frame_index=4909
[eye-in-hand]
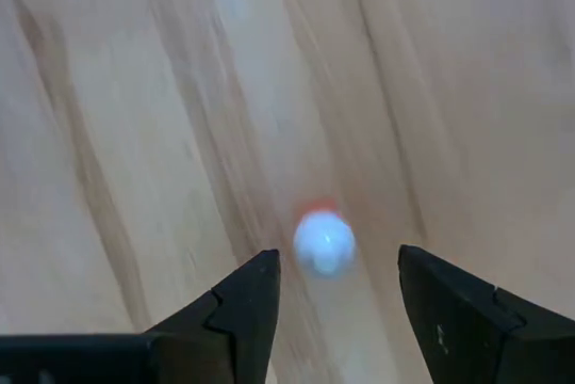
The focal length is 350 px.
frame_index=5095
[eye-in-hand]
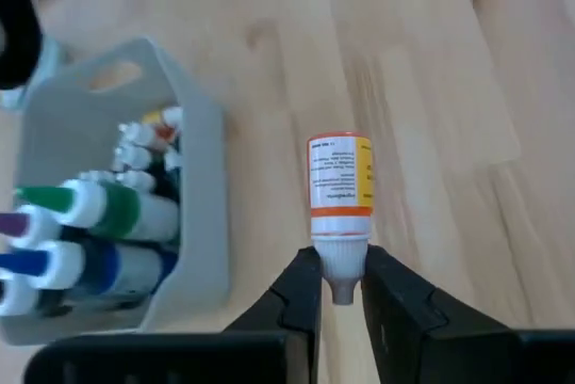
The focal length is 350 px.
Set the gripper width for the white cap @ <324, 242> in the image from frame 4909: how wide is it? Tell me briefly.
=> 23 millimetres or so.
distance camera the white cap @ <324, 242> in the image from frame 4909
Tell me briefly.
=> Approximately 122 millimetres.
